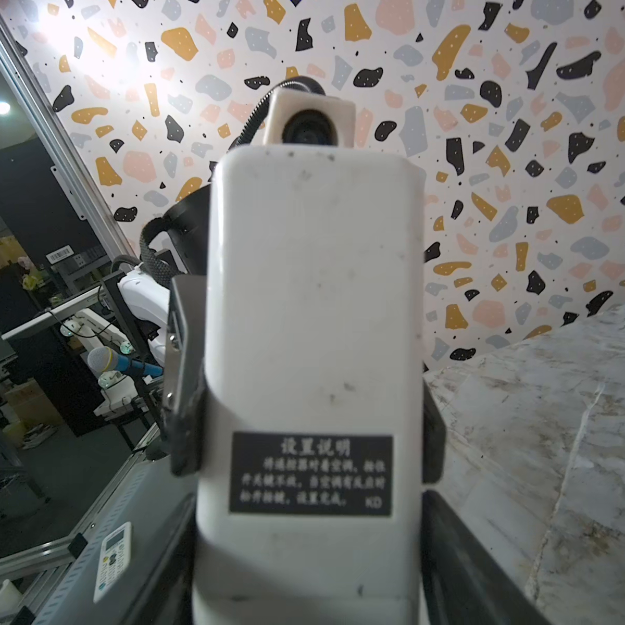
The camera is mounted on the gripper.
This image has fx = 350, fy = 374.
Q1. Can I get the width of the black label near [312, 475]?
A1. 1.8cm

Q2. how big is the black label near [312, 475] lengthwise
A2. 3.7cm

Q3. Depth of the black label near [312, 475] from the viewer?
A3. 8.0cm

